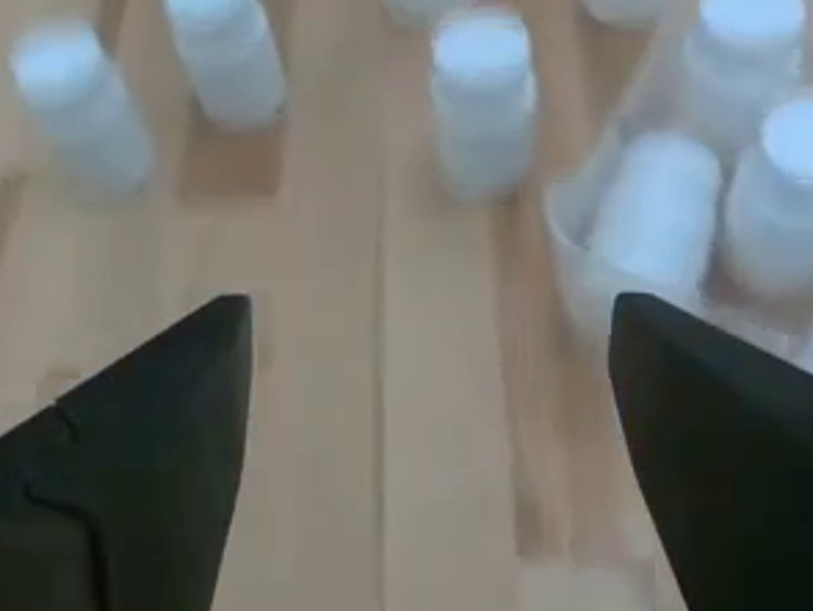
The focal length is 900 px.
How wide does the hand have to open to take the bottle @ (78, 98)?
(A) 16 mm
(B) 3 mm
(C) 36 mm
(D) 7 mm
Answer:
C
How far does the bottle @ (78, 98) lie from the point of view of this shot?
(A) 348 mm
(B) 621 mm
Answer:
A
Let me know the length of the bottle @ (78, 98).
(A) 38 mm
(B) 79 mm
(C) 167 mm
Answer:
B
